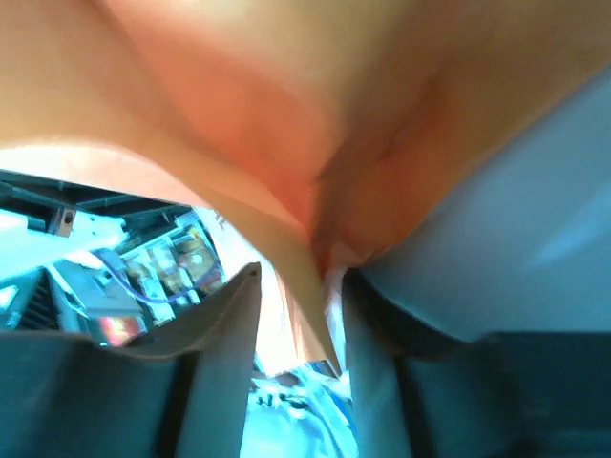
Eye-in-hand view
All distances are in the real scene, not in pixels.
Q: How far from the point at <246, 197> is the point at <247, 281>? No need to be exact.
A: 0.03 metres
Q: Distance from the point at <187, 427> to the point at <432, 376>?
1) 0.02 metres
2) 0.04 metres
A: 2
Q: Compare the depth of the point at <95, 408> and the point at <246, 197>; which is closer to the camera?
1) the point at <95, 408>
2) the point at <246, 197>
A: 1
Q: Which of these two is further from the camera: the point at <224, 167>, the point at <432, 376>?
1) the point at <432, 376>
2) the point at <224, 167>
A: 2
Q: Tell me the distance from the viewpoint to the point at <187, 427>.
1) 0.06 metres
2) 0.04 metres
A: 1
Q: is the point at <247, 281> more distant from the lens than the point at <316, 266>
1) No
2) Yes
A: 1
